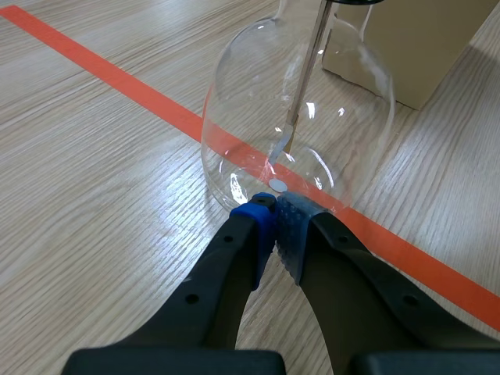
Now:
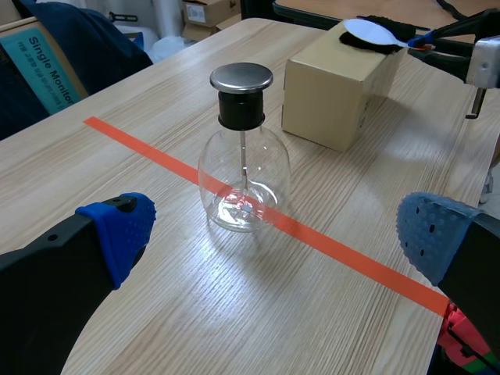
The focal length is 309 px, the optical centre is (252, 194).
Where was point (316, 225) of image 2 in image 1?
[398, 227]
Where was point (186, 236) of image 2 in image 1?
[168, 229]
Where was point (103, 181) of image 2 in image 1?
[17, 112]
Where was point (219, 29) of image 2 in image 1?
out of view
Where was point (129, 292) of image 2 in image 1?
[40, 350]
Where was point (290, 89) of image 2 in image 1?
out of view
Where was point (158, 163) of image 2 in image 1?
[121, 92]
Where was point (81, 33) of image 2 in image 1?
out of view
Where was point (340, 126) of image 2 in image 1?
[430, 66]
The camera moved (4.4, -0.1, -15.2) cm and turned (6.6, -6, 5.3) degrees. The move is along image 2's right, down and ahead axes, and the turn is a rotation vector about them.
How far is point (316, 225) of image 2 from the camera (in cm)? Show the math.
Match in image 1: (398, 227)
Lens distortion: small
Without the rotation = (398, 227) rotated by (-6.6, 6, -5.3) degrees = (447, 250)
Shift in x = 447 - 316 = 131 px
Pixels from centre = 447 - 252 = 195 px
Depth = (focal length * move right - pixels from centre * move ahead) / shift = (309 * 4.4 - 195 * (-15.2)) / 131 = (1359.6 - (-2964)) / 131 = 4323.6 / 131 = 33.0 cm
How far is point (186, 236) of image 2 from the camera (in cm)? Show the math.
Match in image 1: (168, 229)
Lens distortion: small
Without the rotation = (168, 229) rotated by (-6.6, 6, -5.3) degrees = (206, 271)
Shift in y = 271 - 236 = 35 px
Pixels from centre = 271 - 194 = 77 px
Depth = (focal length * move down - pixels from centre * move ahead) / shift = (309 * (-0.1) - 77 * (-15.2)) / 35 = (-30.9 - (-1170.4)) / 35 = 1139.5 / 35 = 32.6 cm
